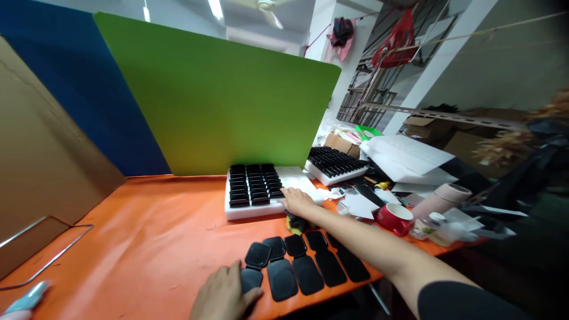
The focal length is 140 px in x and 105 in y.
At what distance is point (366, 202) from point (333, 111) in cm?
98.5

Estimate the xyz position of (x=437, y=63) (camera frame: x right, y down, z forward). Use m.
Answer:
(1.540, -1.301, 1.434)

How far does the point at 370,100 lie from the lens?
2.51 metres

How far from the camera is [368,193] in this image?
2.508 feet

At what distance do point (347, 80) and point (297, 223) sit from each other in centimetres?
136.9

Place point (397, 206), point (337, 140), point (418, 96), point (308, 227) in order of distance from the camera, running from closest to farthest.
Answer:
point (308, 227) < point (397, 206) < point (337, 140) < point (418, 96)

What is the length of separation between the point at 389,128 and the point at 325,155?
6.132 feet

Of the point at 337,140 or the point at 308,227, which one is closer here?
the point at 308,227

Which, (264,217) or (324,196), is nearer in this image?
(264,217)

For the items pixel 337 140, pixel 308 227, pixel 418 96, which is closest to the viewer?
pixel 308 227

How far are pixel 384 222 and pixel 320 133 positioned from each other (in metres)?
0.87

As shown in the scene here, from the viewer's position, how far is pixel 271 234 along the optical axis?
1.380 feet

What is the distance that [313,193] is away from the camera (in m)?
0.56

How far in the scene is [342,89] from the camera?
1.15m

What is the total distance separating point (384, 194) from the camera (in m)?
0.65

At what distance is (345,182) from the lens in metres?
0.75

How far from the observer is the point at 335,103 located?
3.866ft

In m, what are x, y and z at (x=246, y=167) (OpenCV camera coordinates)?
(-0.184, 0.048, 0.627)

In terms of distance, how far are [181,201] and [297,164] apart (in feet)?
1.67

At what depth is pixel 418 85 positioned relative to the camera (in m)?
1.67

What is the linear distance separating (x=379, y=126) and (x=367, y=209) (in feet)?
12.15

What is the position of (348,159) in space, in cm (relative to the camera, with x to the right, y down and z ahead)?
(33.6, 0.7, 77.7)

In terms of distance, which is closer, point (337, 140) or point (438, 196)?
point (438, 196)
